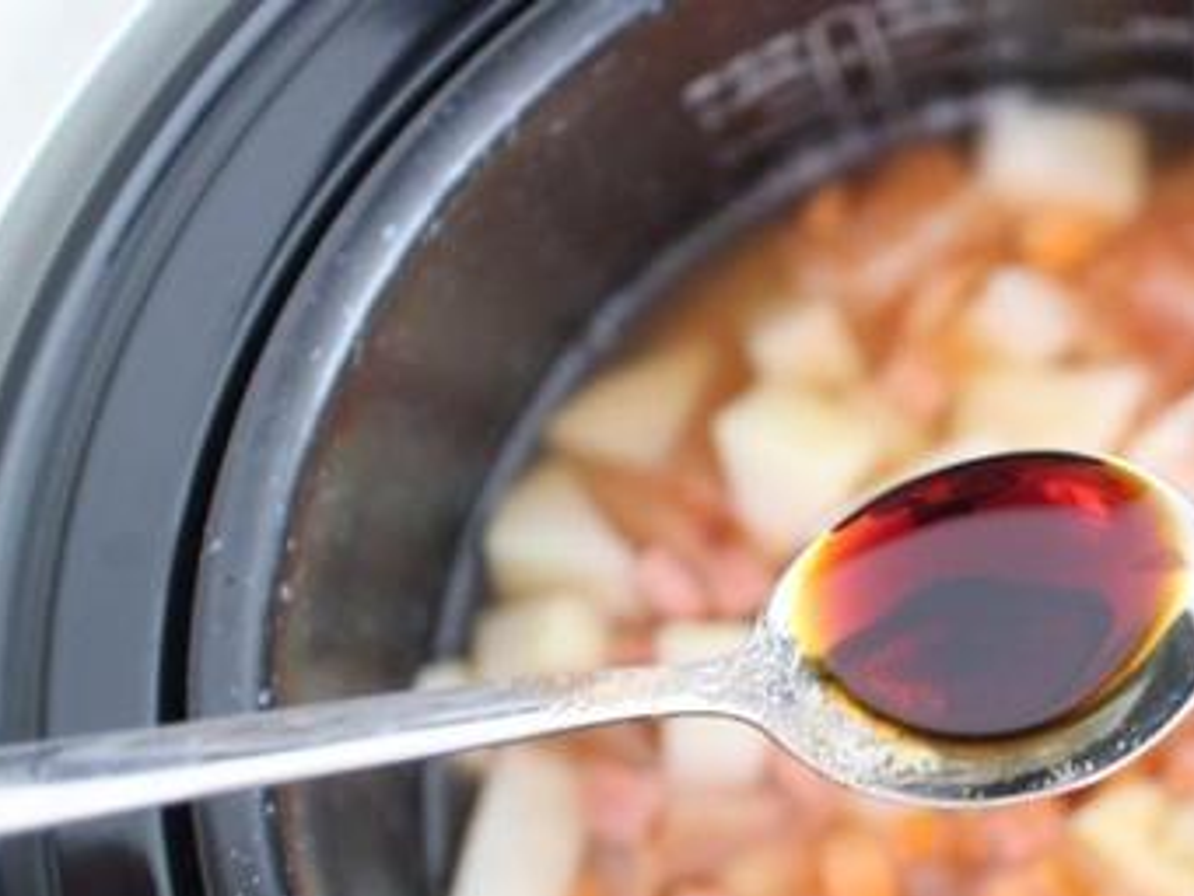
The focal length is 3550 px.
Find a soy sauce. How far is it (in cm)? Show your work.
Position in the image: (992, 593)
Edges: (800, 638), (1178, 547)
Apparent size = √((1178 - 800)² + (638 - 547)²) = 389 px
Actual size ≈ 4.3 cm
Distance from the camera = focal length · actual size / apparent size = 3550 · 4.3 / 389 = 39.2 cm
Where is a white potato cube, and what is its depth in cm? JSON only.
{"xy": [516, 862], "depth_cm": 42.5}
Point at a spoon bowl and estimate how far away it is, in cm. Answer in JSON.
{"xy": [1006, 757], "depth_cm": 38.4}
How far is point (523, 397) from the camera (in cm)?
44.1
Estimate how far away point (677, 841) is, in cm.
42.5
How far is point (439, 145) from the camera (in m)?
0.377
